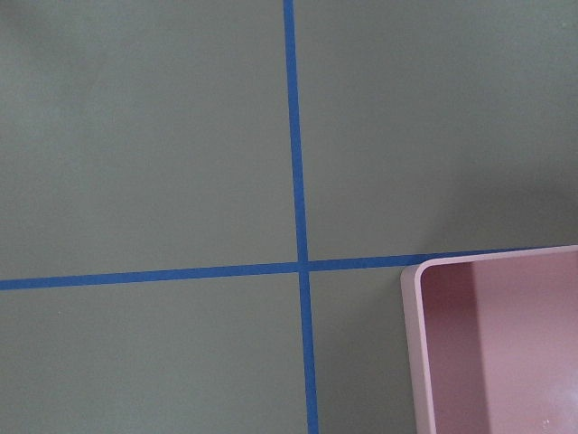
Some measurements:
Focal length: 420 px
distance from camera to the point at (321, 264), in inches? Return JSON.
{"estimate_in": 16.3}
distance camera the point at (303, 136)
(Unit: inches) Return JSON.
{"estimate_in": 16.8}
Find the distance between the point at (340, 212) and the camera. (Unit: inches) Return JSON.
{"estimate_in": 16.4}
Find the depth of the point at (297, 341). (Unit: inches) Return JSON.
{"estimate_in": 16.2}
How far does the camera sit from the point at (18, 22), in inches? Return JSON.
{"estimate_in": 18.0}
